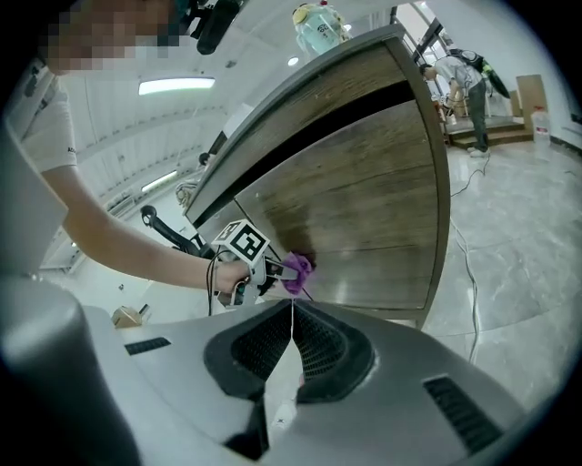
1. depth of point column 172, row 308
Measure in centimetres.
119.1
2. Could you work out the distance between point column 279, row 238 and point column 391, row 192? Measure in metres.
0.250
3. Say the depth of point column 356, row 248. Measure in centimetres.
25.0
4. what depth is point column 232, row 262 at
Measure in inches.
9.5
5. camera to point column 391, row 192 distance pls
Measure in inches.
6.4
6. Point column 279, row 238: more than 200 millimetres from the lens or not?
Yes
